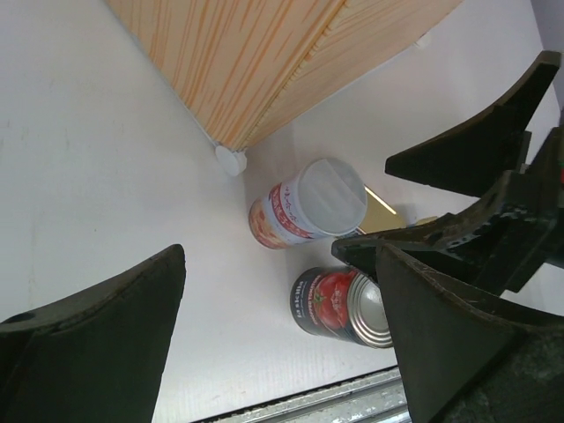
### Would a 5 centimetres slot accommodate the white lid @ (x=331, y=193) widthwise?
nope

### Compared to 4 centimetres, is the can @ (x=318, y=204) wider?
yep

